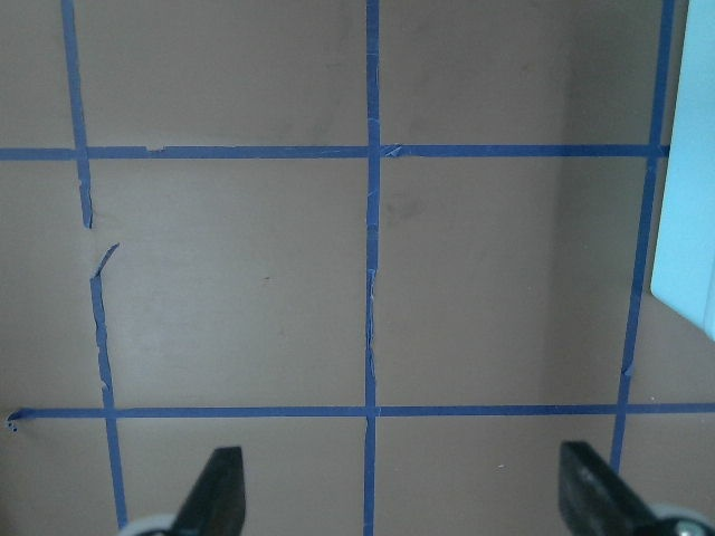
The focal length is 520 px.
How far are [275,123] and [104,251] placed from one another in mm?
189

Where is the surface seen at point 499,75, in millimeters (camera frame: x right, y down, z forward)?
(115, -158, 427)

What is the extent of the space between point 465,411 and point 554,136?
26.2cm

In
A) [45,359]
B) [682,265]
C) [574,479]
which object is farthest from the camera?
[45,359]

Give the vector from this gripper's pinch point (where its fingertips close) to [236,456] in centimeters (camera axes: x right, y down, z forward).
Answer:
(-4.5, -0.7, -2.0)

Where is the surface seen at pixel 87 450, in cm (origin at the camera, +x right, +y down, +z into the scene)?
(-26.4, 17.7, 50.3)

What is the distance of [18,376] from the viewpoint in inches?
19.06

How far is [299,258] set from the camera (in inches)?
18.13

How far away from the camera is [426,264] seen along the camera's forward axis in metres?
0.46

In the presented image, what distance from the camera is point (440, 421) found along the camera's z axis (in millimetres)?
499

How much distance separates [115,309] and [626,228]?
18.15 inches

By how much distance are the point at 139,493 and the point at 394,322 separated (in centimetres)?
30.8

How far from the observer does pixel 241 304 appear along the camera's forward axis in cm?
47.0

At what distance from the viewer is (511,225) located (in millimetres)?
455

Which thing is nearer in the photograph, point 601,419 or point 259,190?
point 259,190

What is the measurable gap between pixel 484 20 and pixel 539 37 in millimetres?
47

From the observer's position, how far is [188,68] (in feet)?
1.39

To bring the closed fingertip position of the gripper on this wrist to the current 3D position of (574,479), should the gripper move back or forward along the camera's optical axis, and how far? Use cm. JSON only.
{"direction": "back", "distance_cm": 2.6}

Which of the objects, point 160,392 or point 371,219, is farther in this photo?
point 160,392

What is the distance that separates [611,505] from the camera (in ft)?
0.37

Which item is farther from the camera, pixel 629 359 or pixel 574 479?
pixel 629 359

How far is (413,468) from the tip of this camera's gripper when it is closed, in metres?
0.38

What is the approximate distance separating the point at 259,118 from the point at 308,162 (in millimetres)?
54

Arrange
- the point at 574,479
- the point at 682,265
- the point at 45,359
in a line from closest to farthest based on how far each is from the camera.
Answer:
the point at 574,479, the point at 682,265, the point at 45,359

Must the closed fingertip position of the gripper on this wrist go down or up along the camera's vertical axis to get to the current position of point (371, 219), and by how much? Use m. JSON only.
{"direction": "up", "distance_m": 0.100}

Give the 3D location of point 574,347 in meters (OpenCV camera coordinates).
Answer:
(0.199, 0.074, 0.482)

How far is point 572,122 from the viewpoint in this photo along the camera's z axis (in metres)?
0.44
